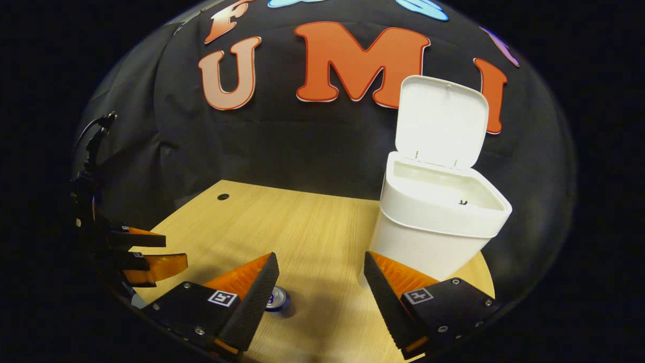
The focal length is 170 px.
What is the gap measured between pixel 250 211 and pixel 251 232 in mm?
111

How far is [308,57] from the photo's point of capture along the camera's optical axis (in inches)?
12.17

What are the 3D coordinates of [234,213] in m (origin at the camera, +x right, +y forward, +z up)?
(-0.309, 0.530, -0.127)

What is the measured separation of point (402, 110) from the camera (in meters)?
0.268

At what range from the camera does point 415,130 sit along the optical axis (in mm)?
280

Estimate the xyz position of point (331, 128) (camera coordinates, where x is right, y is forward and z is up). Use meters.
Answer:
(0.026, 0.456, 0.169)

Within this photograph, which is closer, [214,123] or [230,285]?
[230,285]

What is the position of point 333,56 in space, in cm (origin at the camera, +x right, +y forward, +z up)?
(2.9, 29.8, 34.0)

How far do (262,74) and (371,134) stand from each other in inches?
14.31

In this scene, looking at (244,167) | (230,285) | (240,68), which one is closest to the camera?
(230,285)

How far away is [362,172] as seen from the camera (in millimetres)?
548

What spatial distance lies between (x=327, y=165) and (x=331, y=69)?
0.337 meters

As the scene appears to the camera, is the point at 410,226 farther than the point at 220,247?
No

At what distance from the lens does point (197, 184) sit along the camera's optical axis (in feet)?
1.852

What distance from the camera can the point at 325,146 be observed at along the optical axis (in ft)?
1.652

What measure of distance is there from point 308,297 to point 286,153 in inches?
18.90

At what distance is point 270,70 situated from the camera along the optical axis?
0.345 m

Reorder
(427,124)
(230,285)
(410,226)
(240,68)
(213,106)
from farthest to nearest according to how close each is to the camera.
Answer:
(213,106)
(240,68)
(427,124)
(410,226)
(230,285)

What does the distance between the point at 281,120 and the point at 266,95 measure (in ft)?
0.323

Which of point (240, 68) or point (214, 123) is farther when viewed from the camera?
point (214, 123)

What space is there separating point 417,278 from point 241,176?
0.717 metres

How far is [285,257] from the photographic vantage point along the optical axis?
15.19 inches

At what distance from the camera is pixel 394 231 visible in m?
0.202
